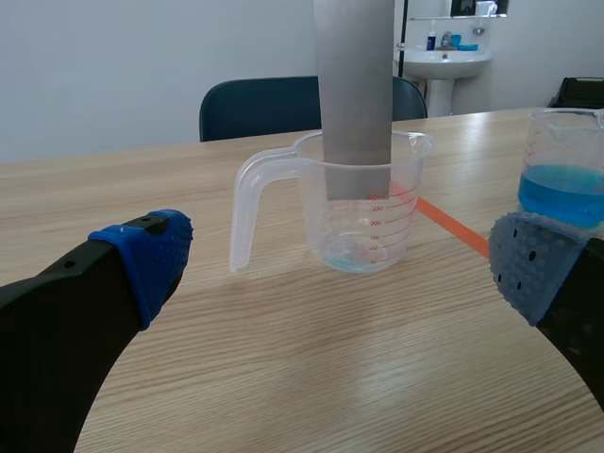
Find the distance between the sink at (444, 61) and the camera. Answer in centimetres. Format: JSON
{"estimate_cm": 174.8}
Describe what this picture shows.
Two gripper fingers with blue textured tips frame a clear measuring cup on a wooden table, with a flat grey strip at the cup, a container of blue liquid to the right, and a chair and a sink in the background.
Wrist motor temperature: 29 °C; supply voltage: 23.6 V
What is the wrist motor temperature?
29 °C
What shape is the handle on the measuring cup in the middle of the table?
It is a curved hook shape that is open at the bottom.
What depth does the camera see pixel (473, 387) at, in centimetres? Format: JSON
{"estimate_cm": 18.5}
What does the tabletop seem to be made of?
It seems to be made of light wood or a wood-look laminate.
